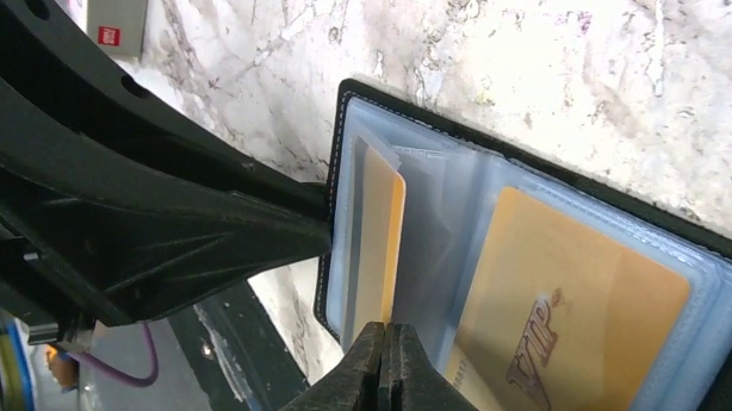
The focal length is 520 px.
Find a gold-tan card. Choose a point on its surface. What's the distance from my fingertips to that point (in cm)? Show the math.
Where the fingertips would meet: at (388, 332), depth ≈ 14.9 cm
Gold-tan card: at (575, 303), depth ≈ 12.5 cm
Forward = object depth - fingertip depth = 12.5 - 14.9 = -2.4 cm
Right of the fingertips ≈ 4.6 cm
Down from the fingertips ≈ -1.0 cm
Straight-line distance = sqrt(forward^2 + right^2 + down^2) = sqrt((-2.4)^2 + 4.6^2 + (-1.0)^2) = 5.3 cm
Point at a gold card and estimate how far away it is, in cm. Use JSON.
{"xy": [378, 180], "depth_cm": 15.8}
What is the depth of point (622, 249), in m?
0.114
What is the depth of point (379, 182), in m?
0.158
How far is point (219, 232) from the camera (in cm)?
17.9
